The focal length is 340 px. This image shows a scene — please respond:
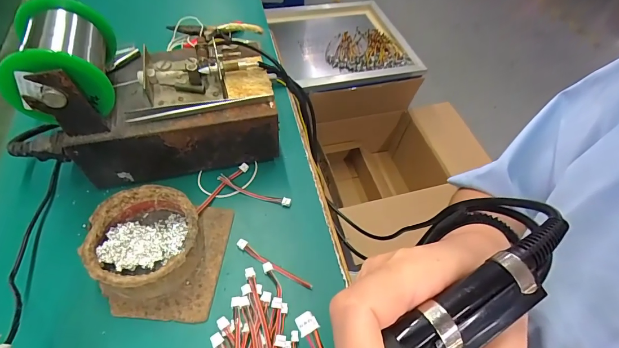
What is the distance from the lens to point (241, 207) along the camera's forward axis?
325mm

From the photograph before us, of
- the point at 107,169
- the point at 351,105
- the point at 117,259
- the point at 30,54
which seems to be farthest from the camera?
the point at 351,105

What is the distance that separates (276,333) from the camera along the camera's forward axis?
0.259m

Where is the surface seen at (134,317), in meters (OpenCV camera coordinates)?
(-0.136, 0.112, 0.264)

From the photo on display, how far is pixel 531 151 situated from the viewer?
272mm

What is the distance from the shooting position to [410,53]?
112.8cm

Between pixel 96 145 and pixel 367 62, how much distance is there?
92.5 cm

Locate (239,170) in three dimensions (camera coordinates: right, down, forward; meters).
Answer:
(-0.071, -0.003, 0.347)

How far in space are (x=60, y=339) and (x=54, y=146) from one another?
6.11 inches

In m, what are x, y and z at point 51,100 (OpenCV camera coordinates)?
(-0.184, -0.052, 0.241)

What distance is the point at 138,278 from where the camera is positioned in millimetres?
243

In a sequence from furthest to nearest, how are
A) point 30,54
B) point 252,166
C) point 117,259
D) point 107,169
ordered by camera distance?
point 252,166 → point 107,169 → point 117,259 → point 30,54

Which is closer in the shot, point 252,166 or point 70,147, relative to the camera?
point 70,147

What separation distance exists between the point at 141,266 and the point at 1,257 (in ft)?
0.395

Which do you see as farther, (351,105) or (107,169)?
(351,105)

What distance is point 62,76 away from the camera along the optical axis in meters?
0.234

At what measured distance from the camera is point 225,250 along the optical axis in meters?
0.300

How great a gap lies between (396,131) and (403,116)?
7.1 cm

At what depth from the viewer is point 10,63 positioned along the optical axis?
227mm

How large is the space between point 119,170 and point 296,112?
19.9cm

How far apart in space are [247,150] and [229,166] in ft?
0.092

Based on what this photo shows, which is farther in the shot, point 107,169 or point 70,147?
point 107,169

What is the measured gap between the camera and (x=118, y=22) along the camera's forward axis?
0.828 meters
